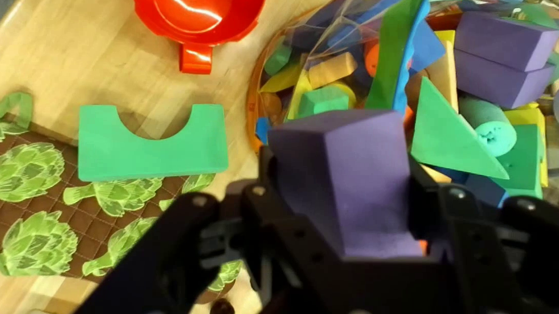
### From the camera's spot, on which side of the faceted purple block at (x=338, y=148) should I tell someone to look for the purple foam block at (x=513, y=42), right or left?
right

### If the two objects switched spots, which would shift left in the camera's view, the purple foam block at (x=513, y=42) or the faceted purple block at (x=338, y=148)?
the purple foam block

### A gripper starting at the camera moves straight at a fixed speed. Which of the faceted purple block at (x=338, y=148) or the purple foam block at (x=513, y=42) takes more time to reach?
the purple foam block

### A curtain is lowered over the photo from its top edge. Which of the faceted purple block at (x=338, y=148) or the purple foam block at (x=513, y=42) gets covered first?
the purple foam block

